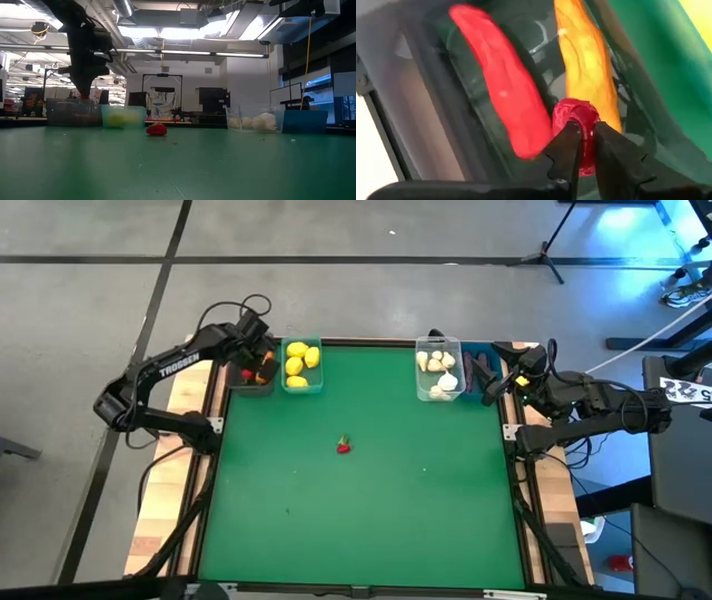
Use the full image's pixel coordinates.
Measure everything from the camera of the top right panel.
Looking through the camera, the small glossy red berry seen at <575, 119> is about 108mm away.
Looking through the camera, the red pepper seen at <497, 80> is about 187mm away.
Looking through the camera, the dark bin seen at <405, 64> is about 215mm away.
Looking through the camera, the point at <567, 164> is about 69mm away.
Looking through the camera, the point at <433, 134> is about 225mm away.
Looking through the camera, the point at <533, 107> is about 181mm away.
